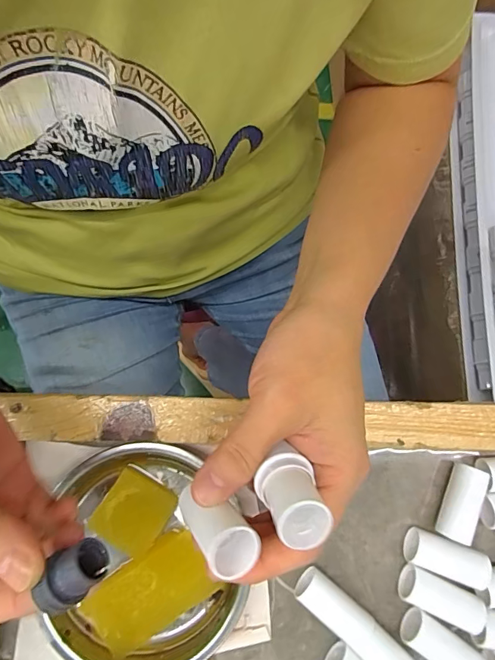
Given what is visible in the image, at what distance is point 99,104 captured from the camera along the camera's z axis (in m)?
0.20

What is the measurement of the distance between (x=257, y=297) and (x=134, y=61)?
266 mm

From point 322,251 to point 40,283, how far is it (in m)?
0.27

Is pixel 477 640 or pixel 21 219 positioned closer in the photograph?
pixel 477 640

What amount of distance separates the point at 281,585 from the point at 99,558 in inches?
5.60

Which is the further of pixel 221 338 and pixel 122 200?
pixel 221 338

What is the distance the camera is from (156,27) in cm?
17.6

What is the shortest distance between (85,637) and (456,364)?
442 mm

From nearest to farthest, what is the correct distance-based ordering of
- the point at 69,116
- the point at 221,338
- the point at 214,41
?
the point at 214,41
the point at 69,116
the point at 221,338

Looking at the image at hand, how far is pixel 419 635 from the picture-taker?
0.773ft

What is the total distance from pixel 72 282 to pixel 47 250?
34mm

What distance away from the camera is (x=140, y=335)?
410 millimetres

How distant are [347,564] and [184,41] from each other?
30.8 cm

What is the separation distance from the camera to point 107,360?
1.259 ft

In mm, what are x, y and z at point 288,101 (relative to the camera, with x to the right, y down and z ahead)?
(23, -127, 224)

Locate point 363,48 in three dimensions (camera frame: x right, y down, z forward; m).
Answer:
(0.072, -0.176, 0.251)

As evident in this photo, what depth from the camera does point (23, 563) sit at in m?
0.15

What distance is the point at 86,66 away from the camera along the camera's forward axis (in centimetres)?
19.0

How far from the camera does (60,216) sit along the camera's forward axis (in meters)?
0.30

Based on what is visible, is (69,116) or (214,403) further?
(214,403)

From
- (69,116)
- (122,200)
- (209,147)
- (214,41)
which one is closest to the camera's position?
(214,41)

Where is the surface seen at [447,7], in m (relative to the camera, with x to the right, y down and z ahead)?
(0.112, -0.181, 0.225)

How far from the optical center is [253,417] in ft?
0.57
